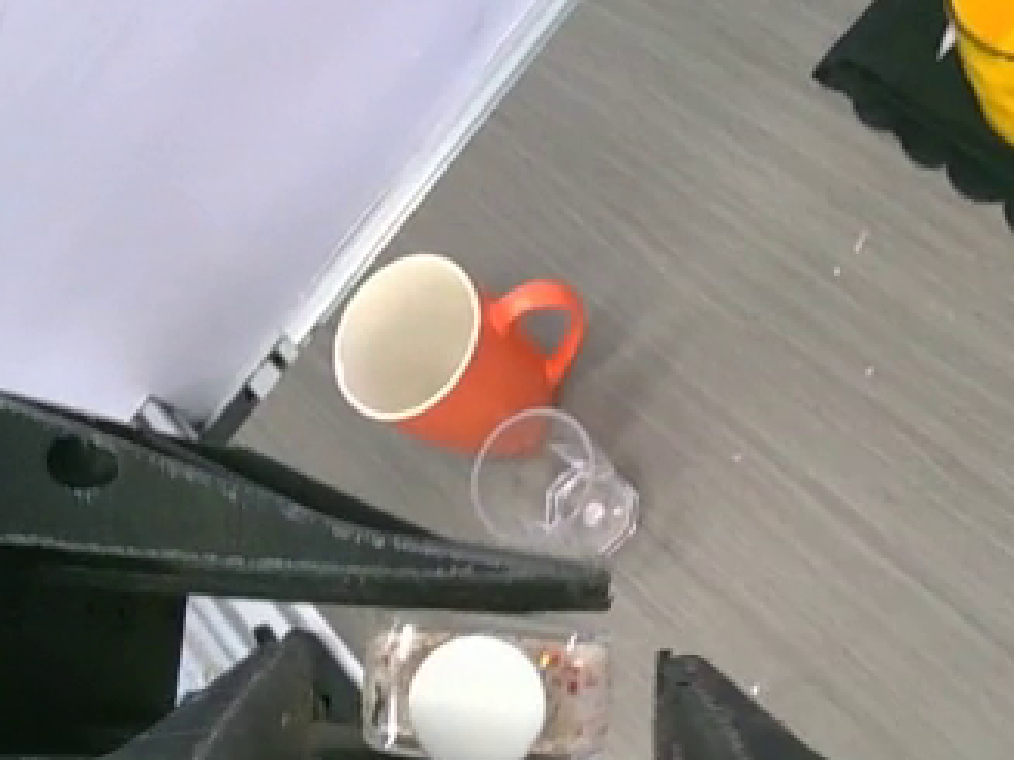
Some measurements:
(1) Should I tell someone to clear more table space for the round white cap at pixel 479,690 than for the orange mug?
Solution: No
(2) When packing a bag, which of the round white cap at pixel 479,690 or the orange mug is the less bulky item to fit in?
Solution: The round white cap
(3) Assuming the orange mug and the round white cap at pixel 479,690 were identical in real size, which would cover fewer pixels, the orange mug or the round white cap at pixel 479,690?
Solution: The orange mug
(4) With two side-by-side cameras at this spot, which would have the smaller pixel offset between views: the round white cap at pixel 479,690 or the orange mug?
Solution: The orange mug
